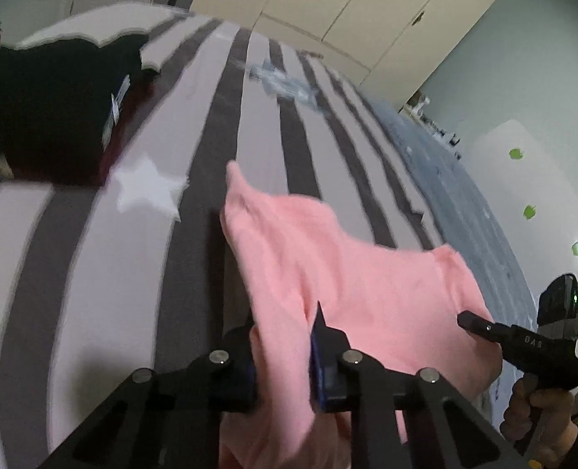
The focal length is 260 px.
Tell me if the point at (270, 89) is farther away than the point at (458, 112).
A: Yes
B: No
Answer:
B: No
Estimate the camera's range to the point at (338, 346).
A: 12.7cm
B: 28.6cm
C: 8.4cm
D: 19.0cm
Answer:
C: 8.4cm
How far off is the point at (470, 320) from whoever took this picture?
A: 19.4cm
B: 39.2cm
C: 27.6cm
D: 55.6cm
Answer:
A: 19.4cm
